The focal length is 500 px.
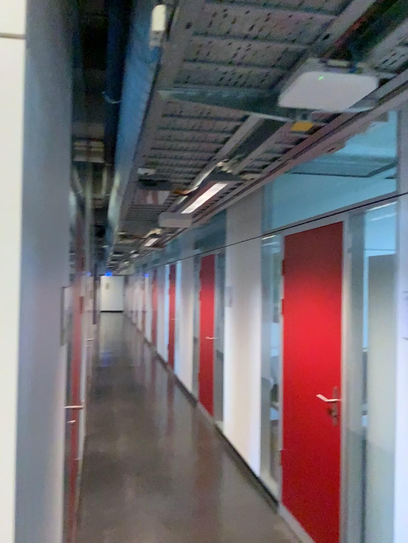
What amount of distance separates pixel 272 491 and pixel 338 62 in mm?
3433

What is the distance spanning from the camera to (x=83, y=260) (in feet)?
12.3

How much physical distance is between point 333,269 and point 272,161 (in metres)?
0.90

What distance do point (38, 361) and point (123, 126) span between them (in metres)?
1.91

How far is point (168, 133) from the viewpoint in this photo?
79.5 inches

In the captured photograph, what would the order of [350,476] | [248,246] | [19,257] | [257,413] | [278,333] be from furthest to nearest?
[248,246] > [257,413] > [278,333] > [350,476] > [19,257]

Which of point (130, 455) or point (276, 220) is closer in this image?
point (276, 220)

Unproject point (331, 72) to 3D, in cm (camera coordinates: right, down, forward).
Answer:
(34, -54, 136)

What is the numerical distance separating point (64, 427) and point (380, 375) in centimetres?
177

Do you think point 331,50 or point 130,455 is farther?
point 130,455

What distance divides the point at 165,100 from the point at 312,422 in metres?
2.34

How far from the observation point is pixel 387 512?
2.46 meters

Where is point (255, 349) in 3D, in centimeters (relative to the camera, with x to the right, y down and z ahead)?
(45, 69, 439)

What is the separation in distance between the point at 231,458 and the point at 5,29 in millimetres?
4752

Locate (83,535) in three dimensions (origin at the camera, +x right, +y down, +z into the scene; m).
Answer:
(-0.81, 1.78, 3.35)

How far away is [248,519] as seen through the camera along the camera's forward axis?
12.1 ft

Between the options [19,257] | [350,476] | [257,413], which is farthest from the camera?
[257,413]

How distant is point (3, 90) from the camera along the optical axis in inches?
34.6

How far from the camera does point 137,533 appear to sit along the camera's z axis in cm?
341

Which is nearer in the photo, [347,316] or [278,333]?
[347,316]

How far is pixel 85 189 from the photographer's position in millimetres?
4033

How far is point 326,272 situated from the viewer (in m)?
3.06

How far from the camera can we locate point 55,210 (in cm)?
136
